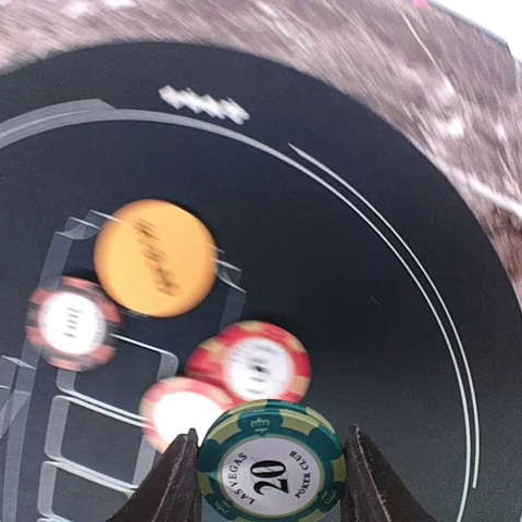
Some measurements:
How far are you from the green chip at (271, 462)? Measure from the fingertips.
0.4 inches
